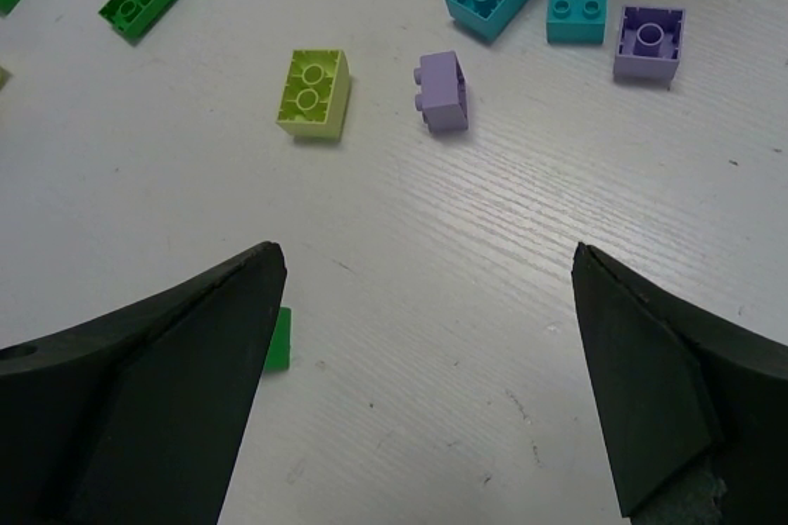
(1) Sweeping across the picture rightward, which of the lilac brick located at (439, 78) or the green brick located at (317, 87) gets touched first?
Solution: the green brick
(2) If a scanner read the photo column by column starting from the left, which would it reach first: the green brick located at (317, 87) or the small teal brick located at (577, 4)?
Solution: the green brick
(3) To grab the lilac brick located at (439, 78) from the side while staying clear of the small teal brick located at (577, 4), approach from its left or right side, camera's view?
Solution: left
